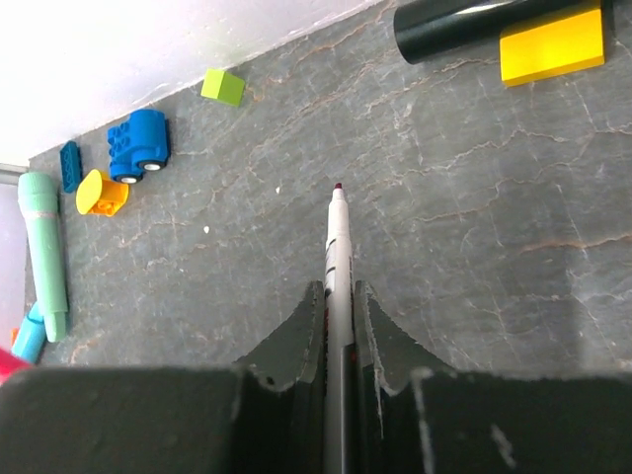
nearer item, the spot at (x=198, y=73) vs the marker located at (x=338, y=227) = The marker located at (x=338, y=227).
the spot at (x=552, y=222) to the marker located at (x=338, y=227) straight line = 0.136 m.
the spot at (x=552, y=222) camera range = 0.223 m.
